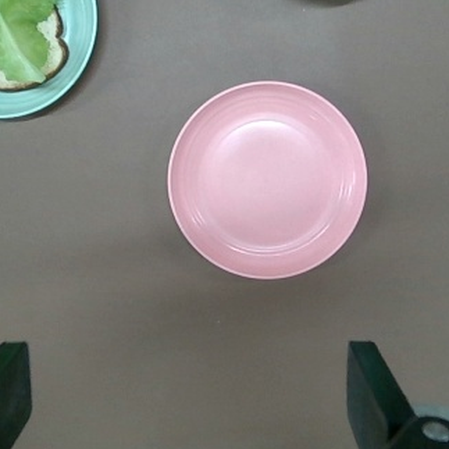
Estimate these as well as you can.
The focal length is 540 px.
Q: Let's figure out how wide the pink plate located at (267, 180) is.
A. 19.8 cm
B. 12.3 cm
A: A. 19.8 cm
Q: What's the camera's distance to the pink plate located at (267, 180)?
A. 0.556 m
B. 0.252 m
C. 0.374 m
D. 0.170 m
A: A. 0.556 m
